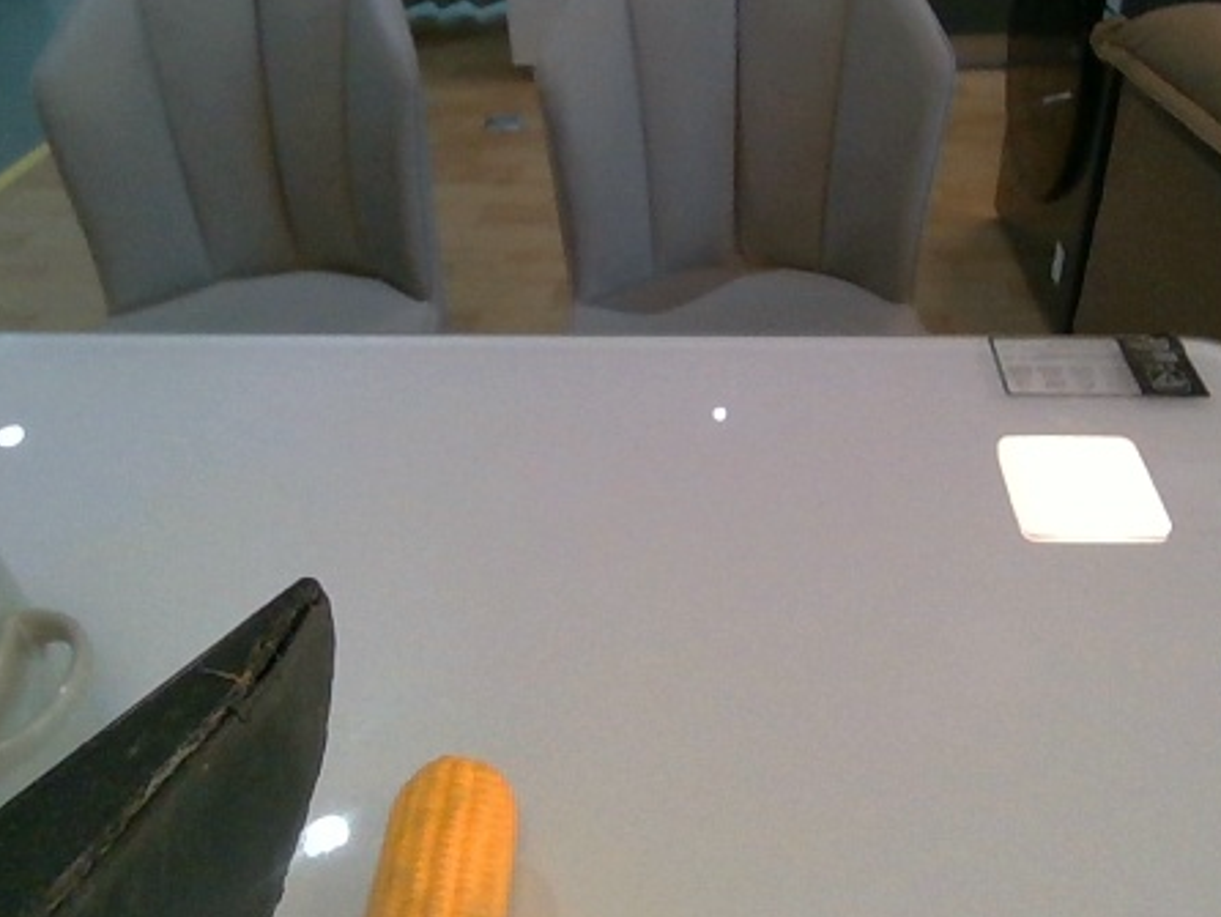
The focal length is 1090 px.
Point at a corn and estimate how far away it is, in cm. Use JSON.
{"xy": [436, 893], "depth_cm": 37.7}
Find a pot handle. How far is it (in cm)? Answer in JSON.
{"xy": [6, 702], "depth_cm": 37.8}
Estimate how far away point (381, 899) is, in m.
0.38
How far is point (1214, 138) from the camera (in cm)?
139.2
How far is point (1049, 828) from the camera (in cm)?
46.6
